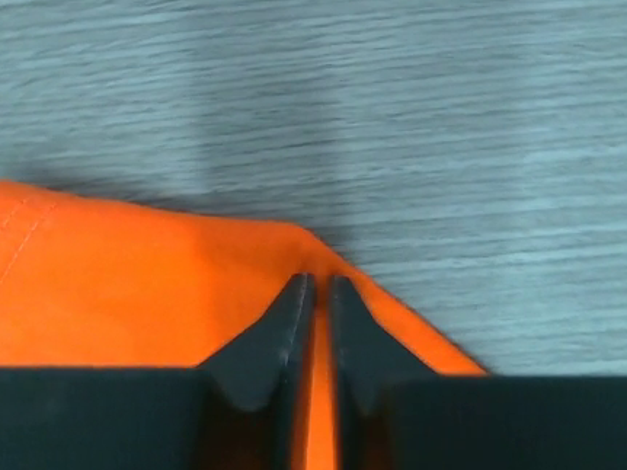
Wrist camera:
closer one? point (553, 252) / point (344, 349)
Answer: Point (344, 349)
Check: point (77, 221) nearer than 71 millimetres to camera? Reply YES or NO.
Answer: NO
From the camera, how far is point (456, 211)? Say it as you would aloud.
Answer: One hundred forty-six millimetres
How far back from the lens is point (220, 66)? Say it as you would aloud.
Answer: One hundred forty-one millimetres
